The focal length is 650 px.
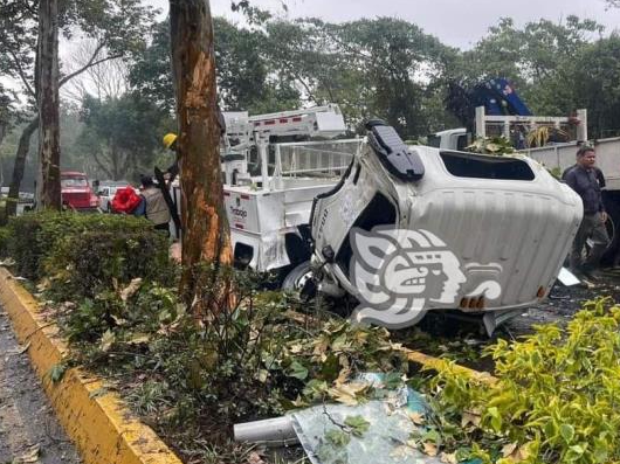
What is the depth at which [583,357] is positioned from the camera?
78.5 inches

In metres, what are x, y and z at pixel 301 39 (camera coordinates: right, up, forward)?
(-0.43, 9.63, 32.32)

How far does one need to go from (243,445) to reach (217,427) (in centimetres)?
21

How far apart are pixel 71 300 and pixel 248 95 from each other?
2618cm

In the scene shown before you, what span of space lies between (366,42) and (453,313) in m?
24.9

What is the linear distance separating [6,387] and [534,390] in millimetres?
4357

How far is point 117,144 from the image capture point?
4560 cm

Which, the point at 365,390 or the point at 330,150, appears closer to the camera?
the point at 365,390

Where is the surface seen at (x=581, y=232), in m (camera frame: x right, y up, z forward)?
(3.87, 0.00, 9.04)

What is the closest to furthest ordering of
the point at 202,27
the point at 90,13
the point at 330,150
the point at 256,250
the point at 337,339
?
the point at 337,339 → the point at 202,27 → the point at 256,250 → the point at 330,150 → the point at 90,13

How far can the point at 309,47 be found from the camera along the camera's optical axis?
107ft

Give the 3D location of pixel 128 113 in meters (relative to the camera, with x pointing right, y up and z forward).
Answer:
(-11.35, 7.41, 41.31)

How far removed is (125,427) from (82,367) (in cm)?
121

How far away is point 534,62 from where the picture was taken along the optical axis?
1253 inches

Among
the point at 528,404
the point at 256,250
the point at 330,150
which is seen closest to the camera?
the point at 528,404

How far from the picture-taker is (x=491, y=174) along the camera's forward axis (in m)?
5.20

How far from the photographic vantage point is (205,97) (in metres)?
4.62

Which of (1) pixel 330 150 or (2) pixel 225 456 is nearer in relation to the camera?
(2) pixel 225 456

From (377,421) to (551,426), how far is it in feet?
5.13

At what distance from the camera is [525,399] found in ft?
5.97

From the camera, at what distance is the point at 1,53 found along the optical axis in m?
27.4

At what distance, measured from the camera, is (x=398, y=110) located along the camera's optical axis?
28228 millimetres

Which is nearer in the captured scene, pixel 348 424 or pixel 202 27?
pixel 348 424
